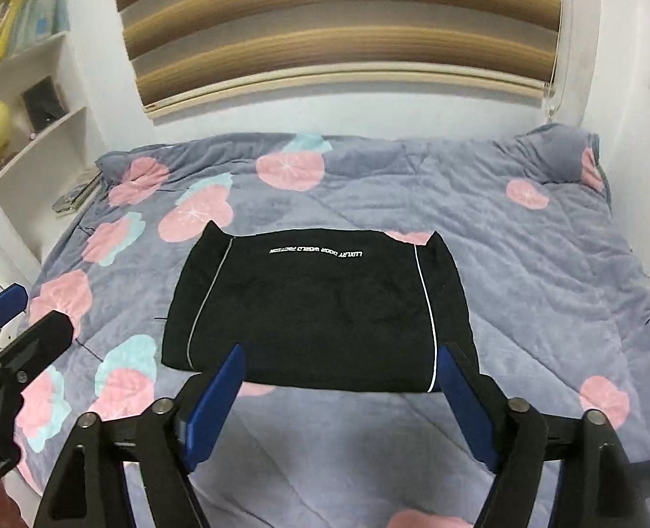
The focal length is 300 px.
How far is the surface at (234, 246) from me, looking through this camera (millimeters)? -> 605mm
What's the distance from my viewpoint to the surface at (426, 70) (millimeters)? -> 693mm
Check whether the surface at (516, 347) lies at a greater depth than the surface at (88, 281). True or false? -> false
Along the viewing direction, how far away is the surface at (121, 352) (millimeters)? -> 517mm
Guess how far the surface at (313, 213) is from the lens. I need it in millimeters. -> 743mm
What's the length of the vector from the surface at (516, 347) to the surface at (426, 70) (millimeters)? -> 764mm
